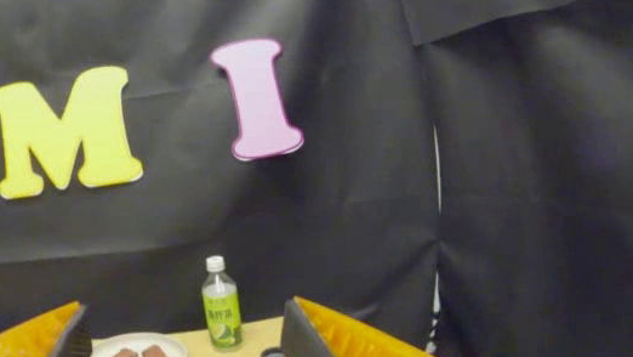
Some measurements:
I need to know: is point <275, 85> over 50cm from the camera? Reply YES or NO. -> YES.
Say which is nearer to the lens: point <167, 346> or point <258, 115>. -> Point <167, 346>.
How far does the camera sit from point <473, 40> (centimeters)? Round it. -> Roughly 86cm.
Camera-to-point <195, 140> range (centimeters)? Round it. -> Roughly 87cm.
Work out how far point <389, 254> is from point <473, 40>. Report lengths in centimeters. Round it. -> Roughly 65cm.
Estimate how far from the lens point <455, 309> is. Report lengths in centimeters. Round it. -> Roughly 105cm.
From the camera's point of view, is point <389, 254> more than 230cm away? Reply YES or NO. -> NO.
